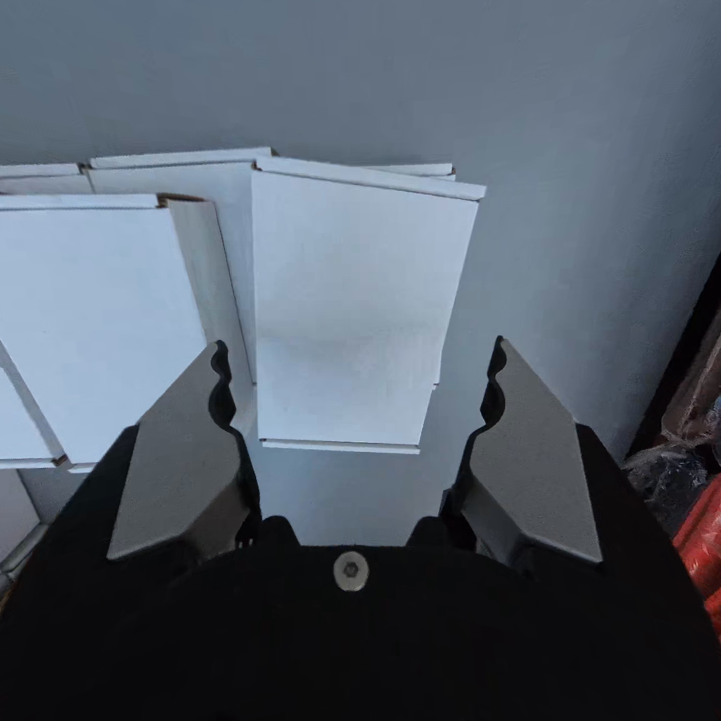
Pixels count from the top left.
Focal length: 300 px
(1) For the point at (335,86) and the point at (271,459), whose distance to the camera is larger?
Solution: the point at (271,459)
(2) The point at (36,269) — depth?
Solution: 14.6cm
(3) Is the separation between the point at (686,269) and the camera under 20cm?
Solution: no
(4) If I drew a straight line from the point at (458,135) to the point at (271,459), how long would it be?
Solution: 34.1cm
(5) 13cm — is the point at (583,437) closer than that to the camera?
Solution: yes
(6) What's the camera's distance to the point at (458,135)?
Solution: 21.5cm
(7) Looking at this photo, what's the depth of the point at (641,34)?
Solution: 19.5cm
